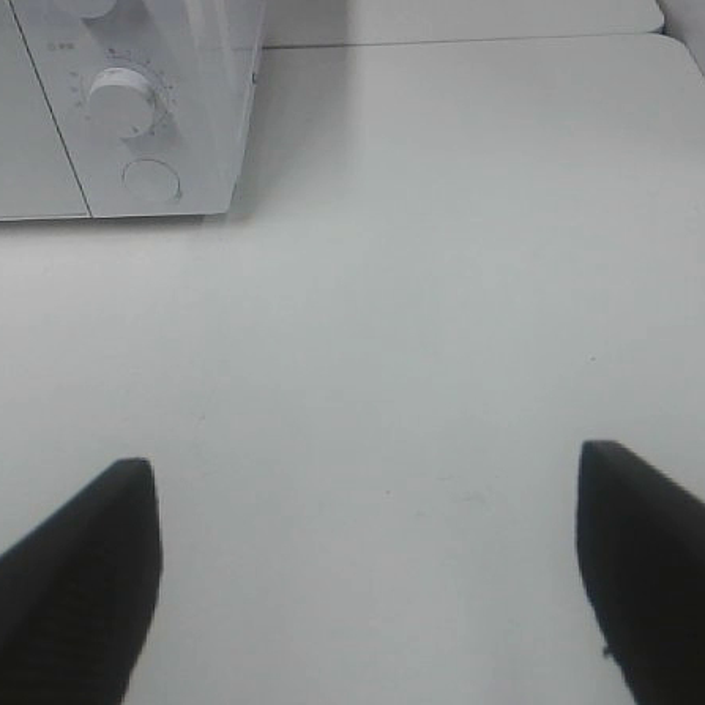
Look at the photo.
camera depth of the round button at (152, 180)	49 cm
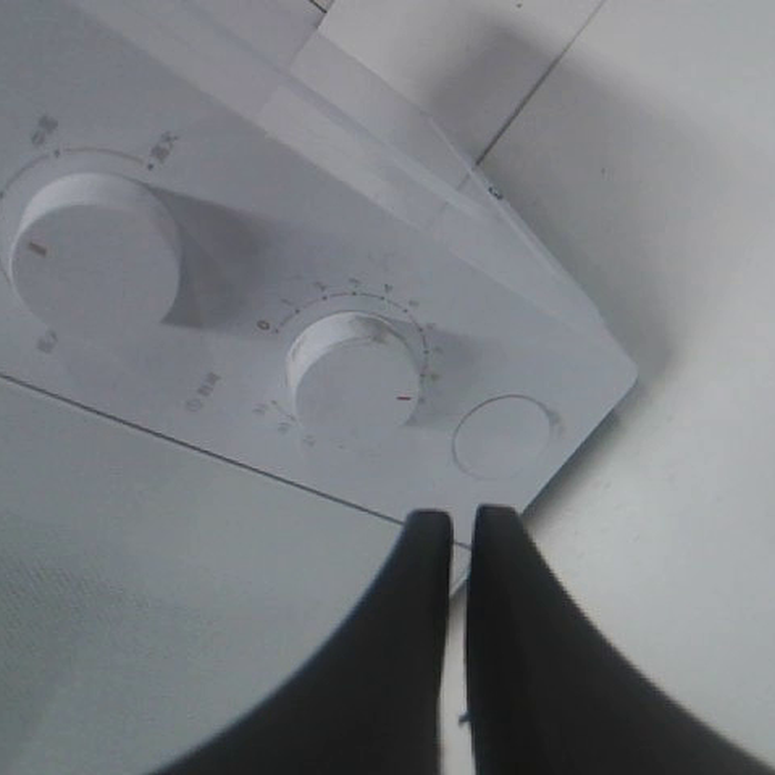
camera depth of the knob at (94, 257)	19 cm
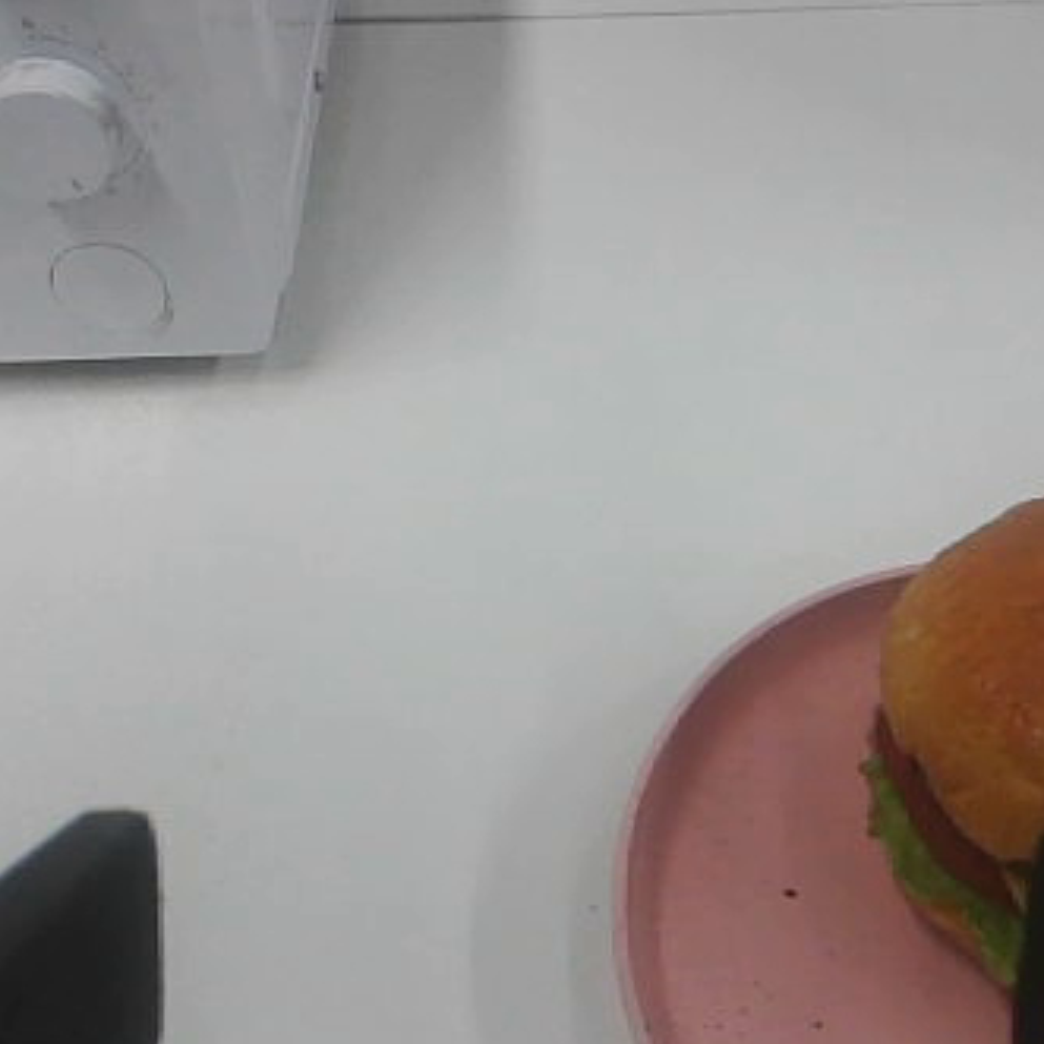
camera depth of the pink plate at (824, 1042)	35 cm
